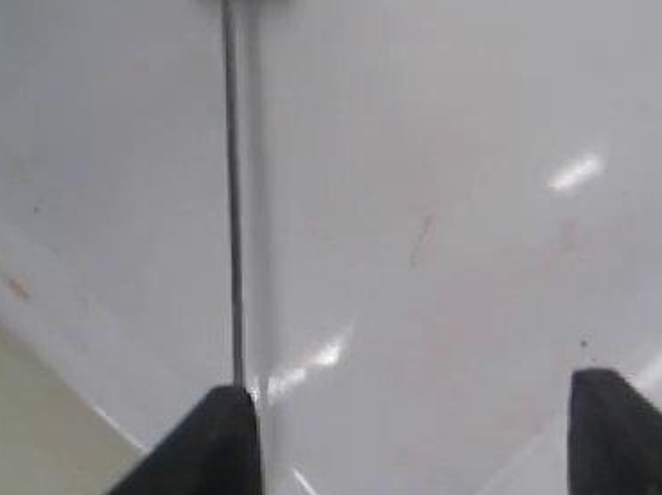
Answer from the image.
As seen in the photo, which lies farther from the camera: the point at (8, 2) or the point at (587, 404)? the point at (8, 2)
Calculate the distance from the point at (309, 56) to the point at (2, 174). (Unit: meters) 0.073 m
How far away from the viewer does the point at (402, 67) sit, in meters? 0.188 m
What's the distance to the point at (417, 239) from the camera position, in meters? 0.193 m
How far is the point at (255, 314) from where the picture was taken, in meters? 0.200 m
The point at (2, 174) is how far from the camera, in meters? 0.202 m
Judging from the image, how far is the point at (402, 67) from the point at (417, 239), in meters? 0.038 m
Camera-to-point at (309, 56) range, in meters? 0.190 m
